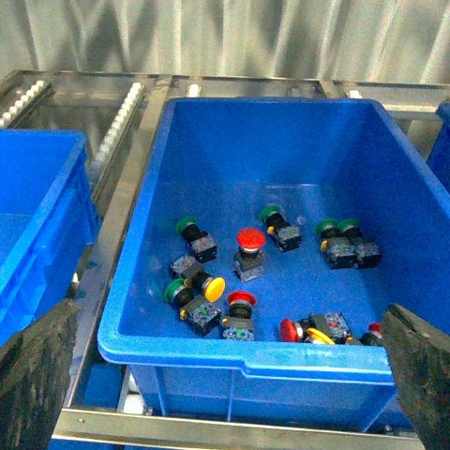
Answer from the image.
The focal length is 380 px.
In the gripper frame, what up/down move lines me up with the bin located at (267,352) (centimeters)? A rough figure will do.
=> down by 15cm
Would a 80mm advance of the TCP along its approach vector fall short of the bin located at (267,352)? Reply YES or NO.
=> YES
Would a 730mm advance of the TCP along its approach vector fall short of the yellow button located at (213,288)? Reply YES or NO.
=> NO
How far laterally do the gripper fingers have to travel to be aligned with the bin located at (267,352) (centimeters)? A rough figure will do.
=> right by 5cm
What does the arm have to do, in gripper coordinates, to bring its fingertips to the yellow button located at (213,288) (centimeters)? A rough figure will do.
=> right by 2cm, then down by 25cm, then forward by 32cm
